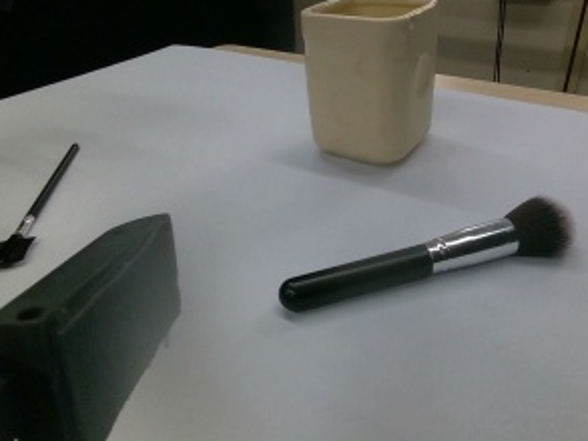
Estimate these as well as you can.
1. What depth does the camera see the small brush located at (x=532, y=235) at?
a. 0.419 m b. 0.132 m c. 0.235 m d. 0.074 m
c.
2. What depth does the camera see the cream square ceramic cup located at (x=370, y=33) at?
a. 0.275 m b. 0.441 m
a.
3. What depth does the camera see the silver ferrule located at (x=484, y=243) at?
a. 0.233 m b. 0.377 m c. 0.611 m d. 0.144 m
a.
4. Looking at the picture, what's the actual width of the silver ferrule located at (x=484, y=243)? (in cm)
2.0 cm.
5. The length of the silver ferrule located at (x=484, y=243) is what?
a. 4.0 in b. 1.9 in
b.
